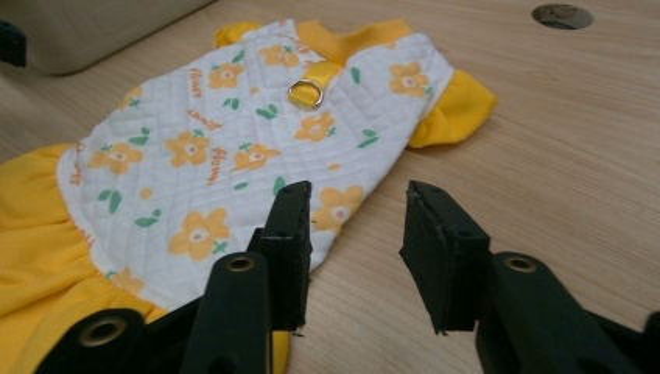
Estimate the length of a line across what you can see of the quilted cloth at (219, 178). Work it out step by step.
Actual size ≈ 24.0 cm
Edge pixels: (89, 242), (451, 67)
Size in pixels = √((451 - 89)² + (242 - 67)²) = 402 px
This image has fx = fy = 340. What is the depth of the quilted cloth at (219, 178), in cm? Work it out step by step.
Depth = focal length · actual size / size in pixels = 340 · 24.0 / 402 = 20.3 cm
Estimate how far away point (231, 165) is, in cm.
20.3
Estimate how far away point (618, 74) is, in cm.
24.6
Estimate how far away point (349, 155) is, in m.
0.20
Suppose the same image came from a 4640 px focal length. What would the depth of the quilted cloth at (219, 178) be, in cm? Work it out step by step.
Depth = focal length · actual size / size in pixels = 4640 · 24.0 / 402 = 277.0 cm
